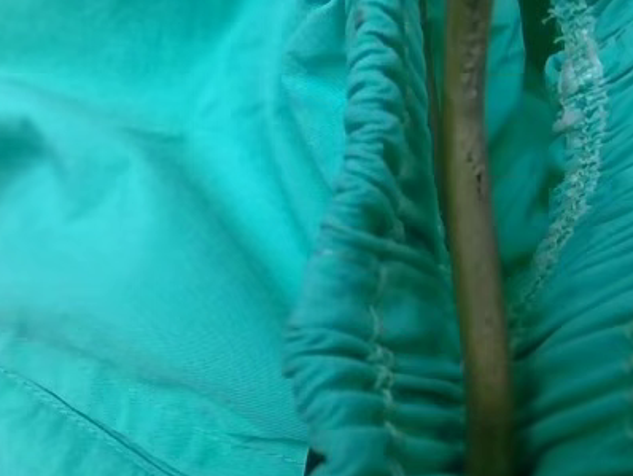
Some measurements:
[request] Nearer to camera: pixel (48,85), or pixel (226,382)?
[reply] pixel (226,382)
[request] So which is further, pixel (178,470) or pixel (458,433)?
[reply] pixel (178,470)
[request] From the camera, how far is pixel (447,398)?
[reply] 7.6cm
